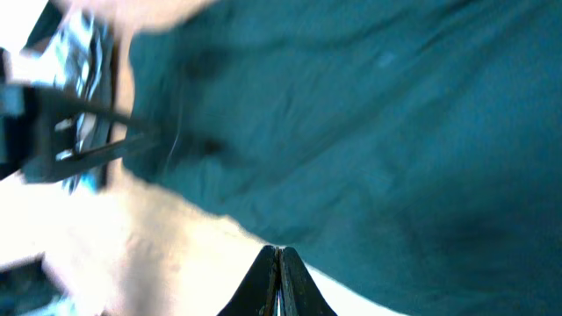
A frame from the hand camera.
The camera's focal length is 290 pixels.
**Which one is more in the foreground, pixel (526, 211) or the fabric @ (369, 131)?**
pixel (526, 211)

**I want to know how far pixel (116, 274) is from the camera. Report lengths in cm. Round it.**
53 cm

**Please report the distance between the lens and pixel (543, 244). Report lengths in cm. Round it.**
17 cm

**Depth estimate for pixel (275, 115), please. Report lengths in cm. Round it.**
30 cm

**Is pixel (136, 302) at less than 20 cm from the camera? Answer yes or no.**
no

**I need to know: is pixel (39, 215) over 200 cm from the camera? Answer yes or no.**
no

